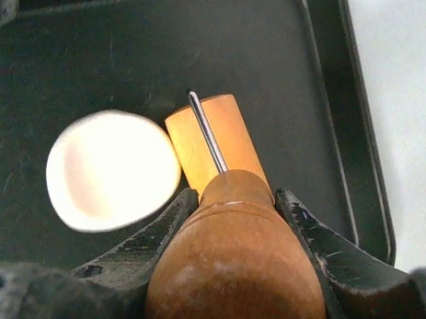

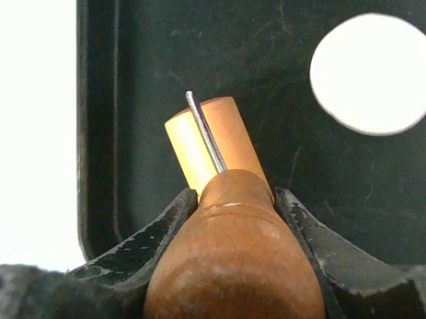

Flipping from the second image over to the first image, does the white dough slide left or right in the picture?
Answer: Left
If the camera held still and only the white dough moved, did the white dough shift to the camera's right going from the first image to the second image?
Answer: Yes
